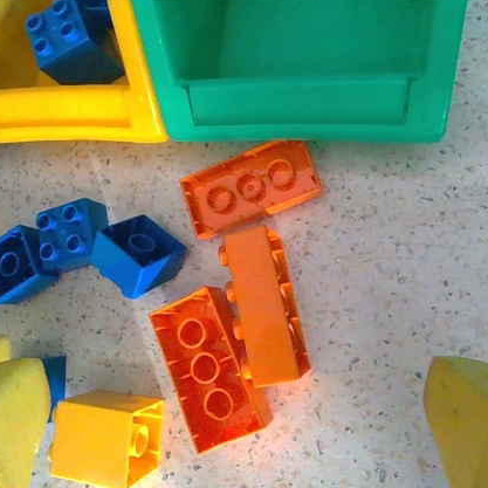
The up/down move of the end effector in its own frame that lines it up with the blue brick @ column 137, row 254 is 0.040 m down.
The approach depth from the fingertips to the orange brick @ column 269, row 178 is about 0.136 m.
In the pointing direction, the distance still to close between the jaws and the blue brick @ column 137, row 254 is 0.114 m.
